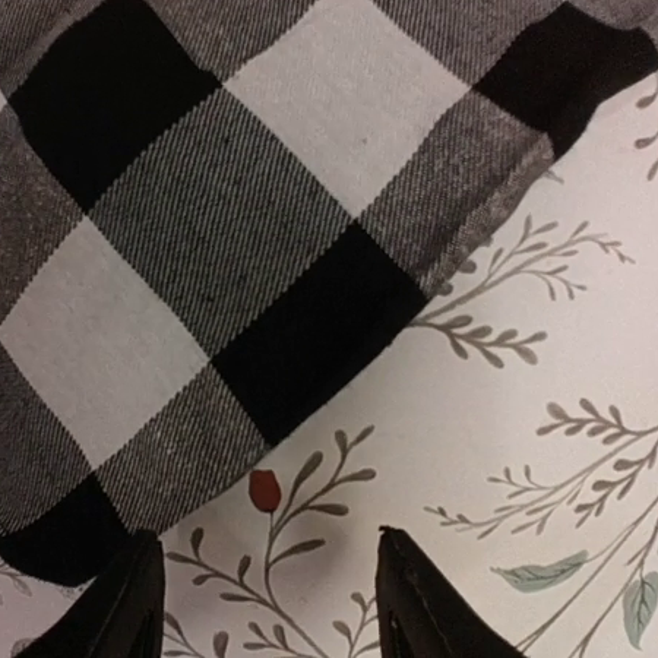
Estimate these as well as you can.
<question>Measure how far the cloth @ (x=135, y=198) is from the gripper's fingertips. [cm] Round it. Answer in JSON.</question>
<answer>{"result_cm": 8}</answer>
